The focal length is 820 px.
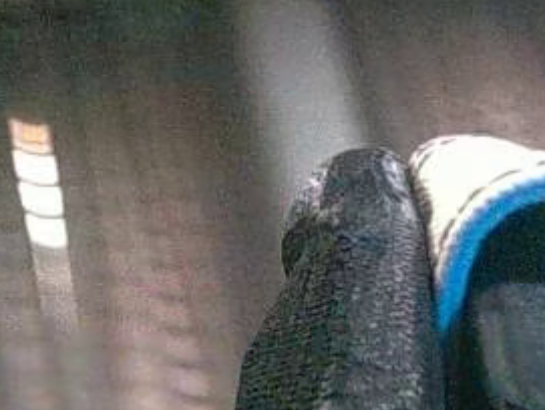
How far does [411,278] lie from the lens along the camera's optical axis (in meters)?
0.069

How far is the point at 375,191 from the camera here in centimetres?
8.0

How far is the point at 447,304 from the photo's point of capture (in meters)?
0.071

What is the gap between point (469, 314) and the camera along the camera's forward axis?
0.070 meters

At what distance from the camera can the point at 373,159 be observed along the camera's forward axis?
0.289ft

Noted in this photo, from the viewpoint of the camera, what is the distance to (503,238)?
0.243 feet

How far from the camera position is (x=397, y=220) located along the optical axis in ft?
0.250

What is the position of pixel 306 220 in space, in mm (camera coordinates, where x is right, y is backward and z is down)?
(3, -82, 1)

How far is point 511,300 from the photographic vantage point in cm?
7.0

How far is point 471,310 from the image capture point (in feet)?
0.231
